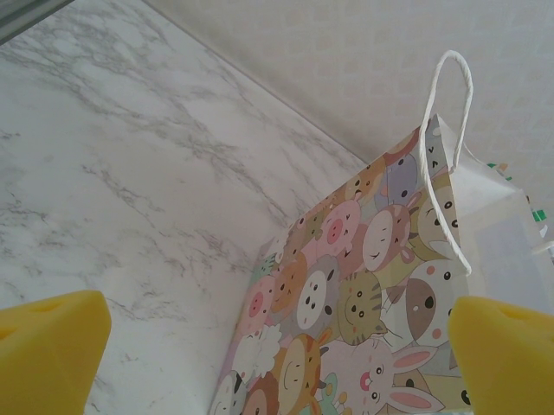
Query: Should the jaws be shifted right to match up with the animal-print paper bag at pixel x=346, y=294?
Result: yes
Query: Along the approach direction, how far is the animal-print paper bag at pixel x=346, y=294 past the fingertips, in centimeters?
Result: Approx. 11.3 cm.
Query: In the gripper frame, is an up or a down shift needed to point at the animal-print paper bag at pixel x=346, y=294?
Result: Down.
